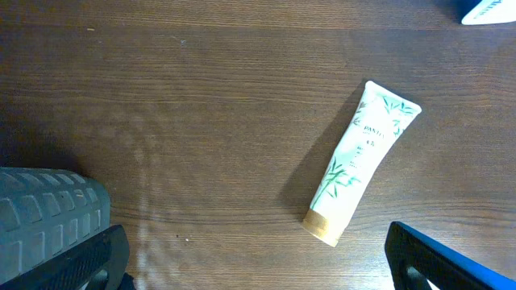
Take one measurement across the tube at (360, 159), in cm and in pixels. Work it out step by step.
Physical size ≈ 21.2 cm
Opposite edges: (320, 239), (395, 94)
Apparent size = √((395 − 320)² + (239 − 94)²) = 163 px
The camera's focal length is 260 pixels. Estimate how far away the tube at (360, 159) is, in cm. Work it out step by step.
Depth = focal length × physical size ÷ apparent size = 260 × 21.2 ÷ 163 = 33.8 cm
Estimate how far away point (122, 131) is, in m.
0.354
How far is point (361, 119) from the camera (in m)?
0.342
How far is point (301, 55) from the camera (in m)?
0.360
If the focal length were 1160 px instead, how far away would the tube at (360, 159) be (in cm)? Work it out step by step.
Depth = focal length × physical size ÷ apparent size = 1160 × 21.2 ÷ 163 = 150.9 cm
